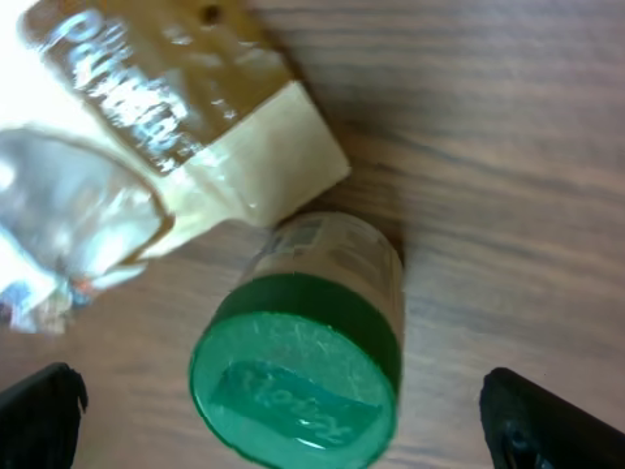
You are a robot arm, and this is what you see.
Prompt: Could you tell me how far apart the jar at (301, 352) and the spot at (301, 205) really are? [mm]
Response: 79 mm

Prompt: How far is it from the spot at (590, 439) over to the spot at (402, 44)? [mm]
Response: 139 mm

Prompt: Estimate how far from the lens the jar at (301, 352) is. [mm]
Response: 117 mm

Prompt: If I drew a straight line from the spot at (430, 158) to the spot at (425, 315), how long would it be? [mm]
Response: 75 mm

